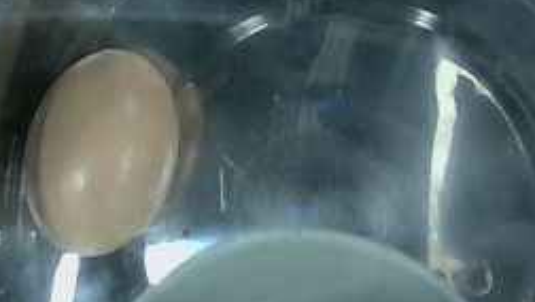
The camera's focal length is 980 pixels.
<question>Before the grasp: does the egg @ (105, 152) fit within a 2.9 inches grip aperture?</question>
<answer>Yes</answer>
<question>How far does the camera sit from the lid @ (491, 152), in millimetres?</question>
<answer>About 282 millimetres</answer>
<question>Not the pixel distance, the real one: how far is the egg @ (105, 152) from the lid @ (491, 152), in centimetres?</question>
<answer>About 11.0 centimetres</answer>
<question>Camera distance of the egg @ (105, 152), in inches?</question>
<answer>About 10.4 inches</answer>
